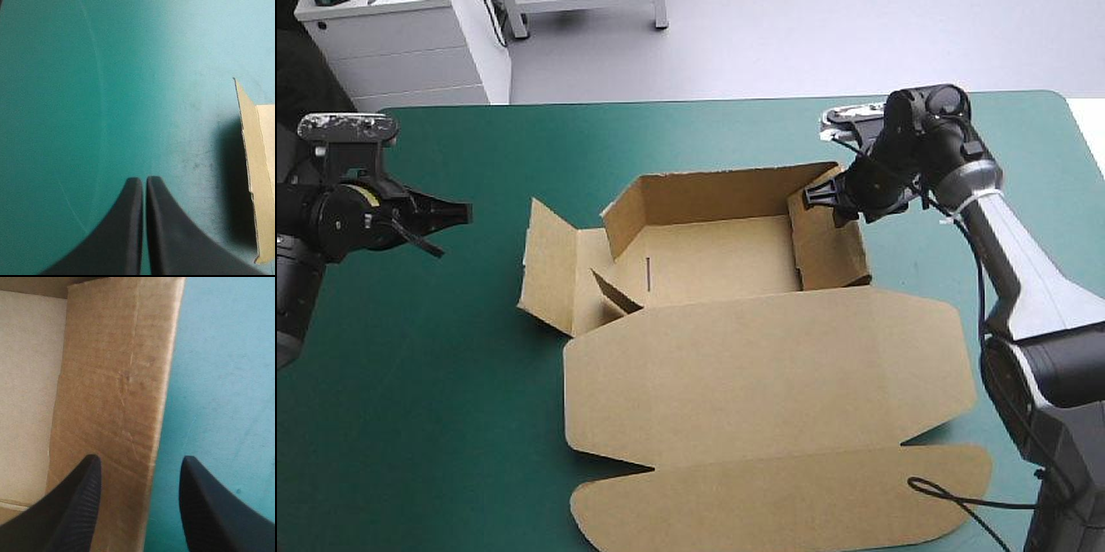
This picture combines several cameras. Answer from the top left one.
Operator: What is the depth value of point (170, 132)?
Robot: 37.5 cm.
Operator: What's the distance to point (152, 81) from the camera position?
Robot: 40.0 cm.
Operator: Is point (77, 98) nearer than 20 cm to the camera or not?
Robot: No.
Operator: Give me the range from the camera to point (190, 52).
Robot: 40.7 cm.
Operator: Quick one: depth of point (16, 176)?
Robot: 38.0 cm.
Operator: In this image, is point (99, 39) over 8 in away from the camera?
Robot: Yes.
